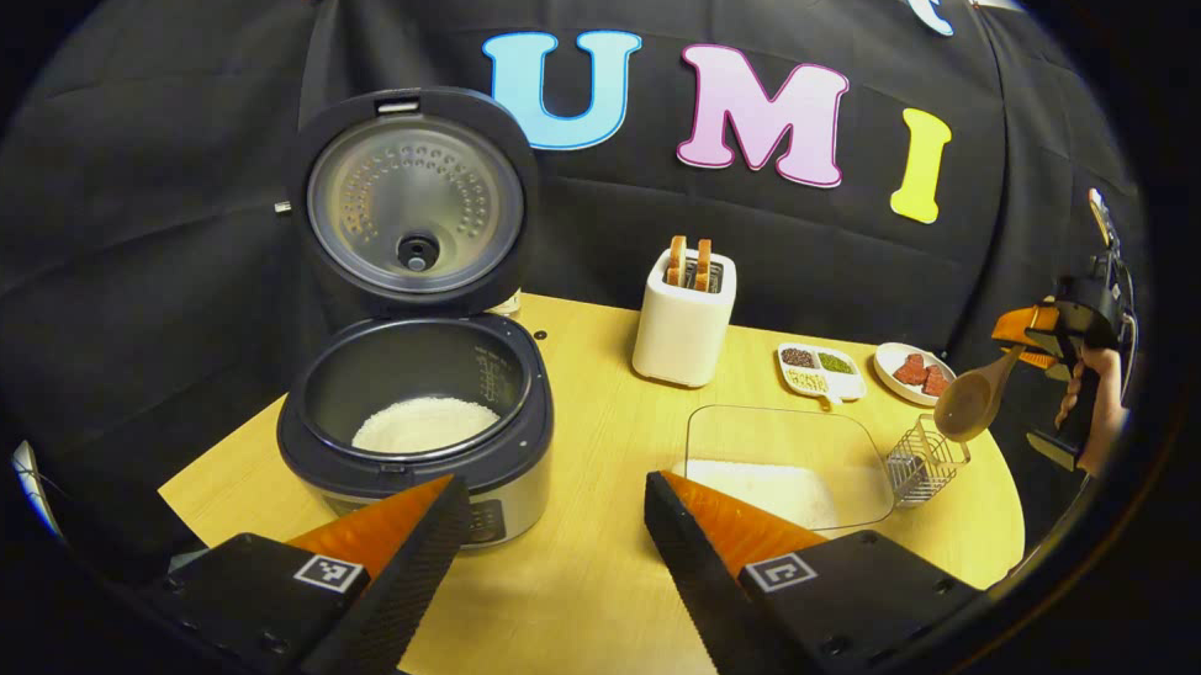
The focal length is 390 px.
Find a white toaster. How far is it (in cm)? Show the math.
Location: (683, 331)
Edges: (641, 306), (727, 325)
Span in pixels = √((727 − 641)² + (325 − 306)²) = 88 px
Actual span ≈ 12.1 cm
Depth = focal length × actual span ÷ span in pixels = 390 × 12.1 ÷ 88 = 53.6 cm
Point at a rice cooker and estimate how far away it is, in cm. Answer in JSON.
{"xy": [416, 455], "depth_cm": 23.6}
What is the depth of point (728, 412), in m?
0.500
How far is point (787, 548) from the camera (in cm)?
7.3
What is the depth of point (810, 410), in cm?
48.9
